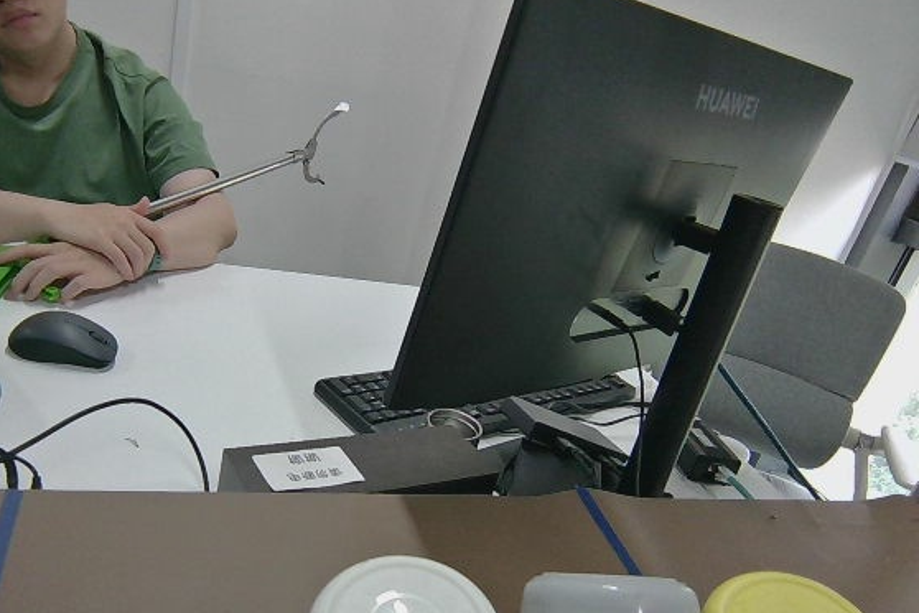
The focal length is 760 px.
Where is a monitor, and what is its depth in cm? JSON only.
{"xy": [628, 116], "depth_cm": 55.1}
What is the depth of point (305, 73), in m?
2.198
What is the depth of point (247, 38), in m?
2.106
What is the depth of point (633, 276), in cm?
67.4
